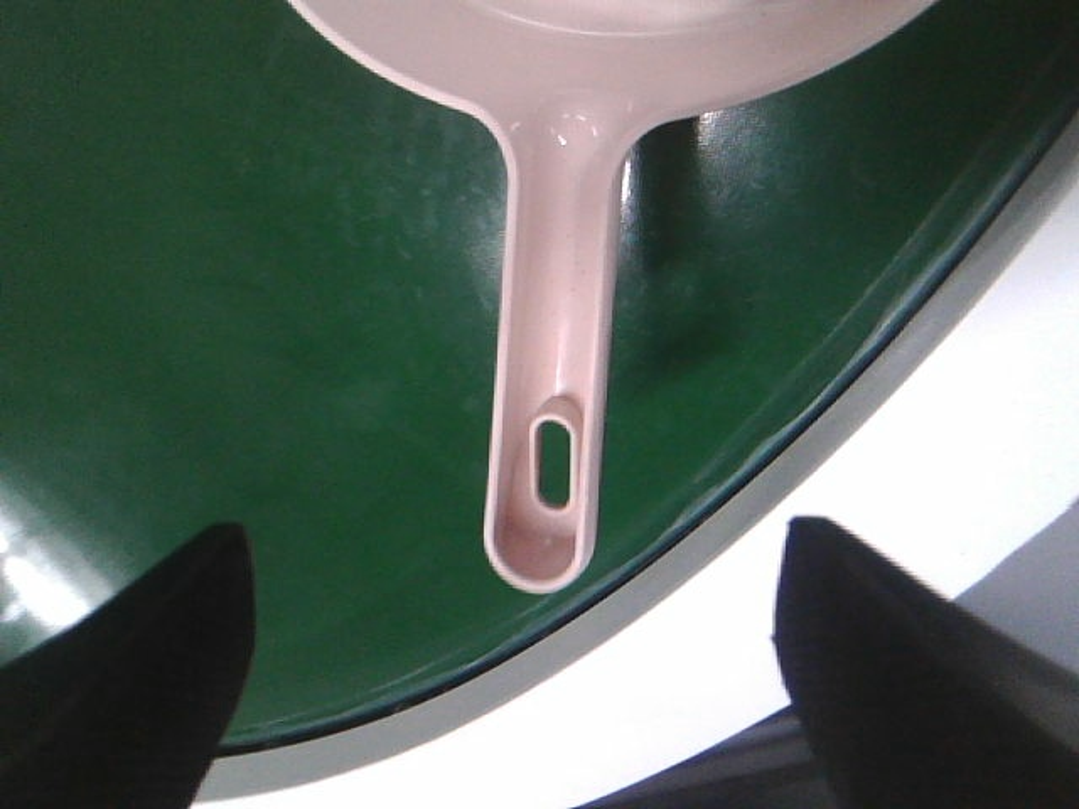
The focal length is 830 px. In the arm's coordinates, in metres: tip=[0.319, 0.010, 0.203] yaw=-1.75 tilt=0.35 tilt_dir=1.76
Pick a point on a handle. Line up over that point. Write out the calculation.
Handle: pixel (563, 152)
Spot straight below the gripper: (692, 208)
Gap right in the picture ≈ -0.030 m
Gap up in the picture ≈ 0.029 m
Picture right, in the arm's axes = (cos(yaw), sin(yaw)) = (cos(-1.75), sin(-1.75)) = (-0.178, -0.984)
Picture up, in the arm's axes = (-sin(yaw), cos(yaw)) = (0.984, -0.178)
Move = gap right × picture right + gap up × picture up = -0.030 × (-0.178, -0.984) + 0.029 × (0.984, -0.178) = (0.034, 0.024) m
Goal = tip + move = (0.319, 0.010) + (0.034, 0.024) = (0.353, 0.034) m
Distance to move = √(0.034² + 0.024²) = 0.042 m
Lined up before the move (within 0.02 m)? 0.042 ≥ 0.02, so no
